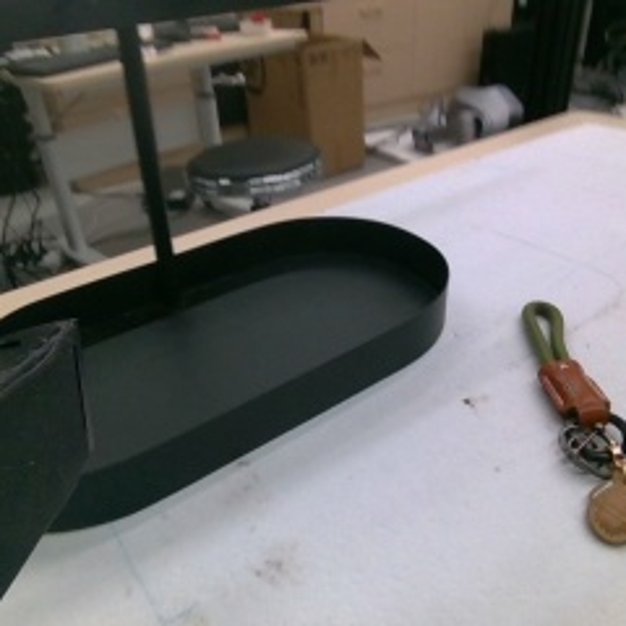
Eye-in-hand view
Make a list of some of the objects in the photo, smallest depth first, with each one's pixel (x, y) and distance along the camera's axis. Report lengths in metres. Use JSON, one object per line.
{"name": "round black stool", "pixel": [254, 170], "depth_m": 1.187}
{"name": "cardboard box", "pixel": [314, 92], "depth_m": 2.146}

